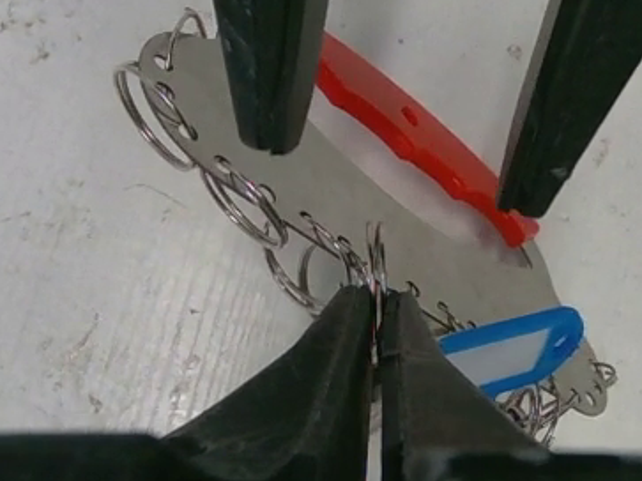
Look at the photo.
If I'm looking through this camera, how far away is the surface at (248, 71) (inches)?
about 4.5 in
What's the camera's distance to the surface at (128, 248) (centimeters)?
about 24.1 cm
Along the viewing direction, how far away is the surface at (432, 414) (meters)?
about 0.084 m
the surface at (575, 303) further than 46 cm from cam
no
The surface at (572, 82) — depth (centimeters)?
about 10.3 cm
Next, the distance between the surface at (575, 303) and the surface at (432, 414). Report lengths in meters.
about 0.173 m
